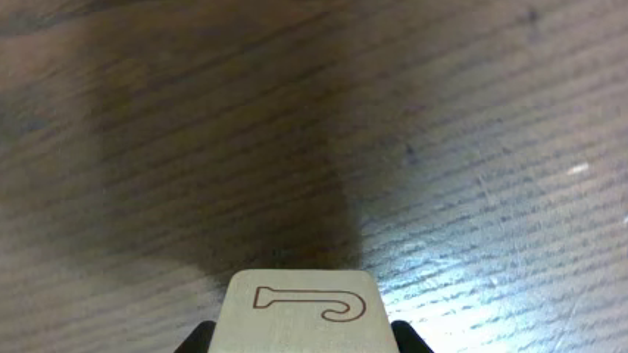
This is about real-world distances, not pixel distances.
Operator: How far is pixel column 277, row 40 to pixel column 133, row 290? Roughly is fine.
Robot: 7 cm
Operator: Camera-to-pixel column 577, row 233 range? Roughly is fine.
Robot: 11 cm
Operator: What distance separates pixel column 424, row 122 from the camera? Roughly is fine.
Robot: 11 cm
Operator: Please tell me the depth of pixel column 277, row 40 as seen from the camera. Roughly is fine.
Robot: 10 cm
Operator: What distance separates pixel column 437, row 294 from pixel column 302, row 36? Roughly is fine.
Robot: 7 cm
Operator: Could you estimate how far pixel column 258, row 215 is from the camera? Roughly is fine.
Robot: 11 cm
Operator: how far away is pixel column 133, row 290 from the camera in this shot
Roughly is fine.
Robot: 11 cm
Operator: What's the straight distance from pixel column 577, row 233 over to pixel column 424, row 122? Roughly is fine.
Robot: 4 cm
